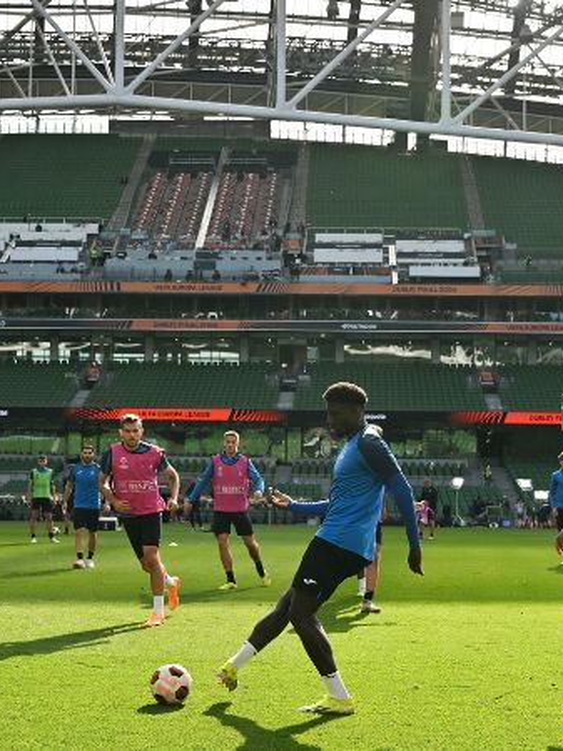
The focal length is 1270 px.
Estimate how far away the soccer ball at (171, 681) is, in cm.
874.2
